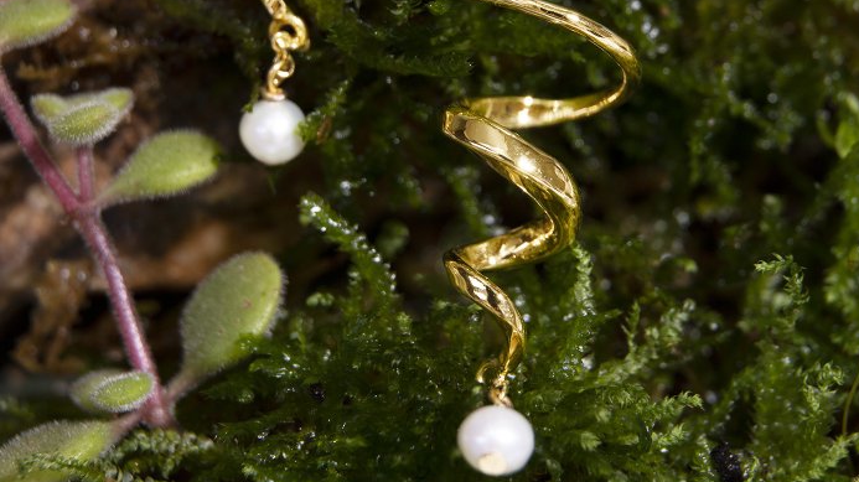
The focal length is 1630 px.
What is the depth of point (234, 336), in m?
0.127
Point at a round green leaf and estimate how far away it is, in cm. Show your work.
Position in the image: (229, 312)
Edges: (184, 376), (270, 257)
Size in the image = √((270 - 184)² + (376 - 257)²) = 147 px
Real size ≈ 1.2 cm
Distance from the camera = focal length × real size / size in the image = 1630 × 1.2 / 147 = 13.3 cm
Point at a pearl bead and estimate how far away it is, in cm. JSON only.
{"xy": [496, 440], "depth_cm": 11.4}
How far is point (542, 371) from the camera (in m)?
0.124
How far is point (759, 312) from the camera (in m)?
0.133
